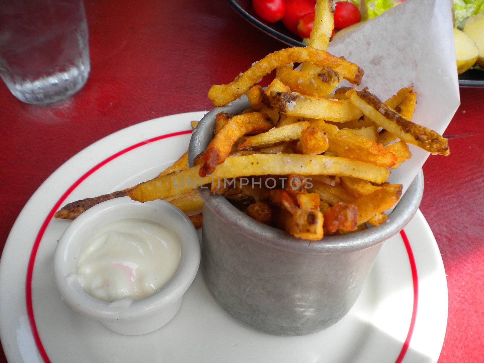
Q: Depth of the browned fry at (279, 61) from the viewer (centimetres)?
A: That's 22.0 cm.
Q: What is the depth value of the white ceramic ramekin at (128, 307) (centimetres)?
A: The depth is 22.7 cm.
Q: Looking at this photo, would you say the spot at pixel (385, 42) is nearer to the camera than the crispy golden fry at (299, 166)? Write 1 for yes and 0 for no.
A: 0
Q: Give the 3D distance separating the crispy golden fry at (299, 166) and the white ceramic ramekin at (128, 307). Give it in centimetres.
A: Around 9.3 cm.
Q: So how far away from us is the mayonnaise at (128, 259) in this picture (centimetres)?
A: Its depth is about 24.5 cm.
Q: how far is it the browned fry at (279, 61) to the mayonnaise at (128, 259)
Give it in centimetres.
A: Straight line: 11.0 cm.
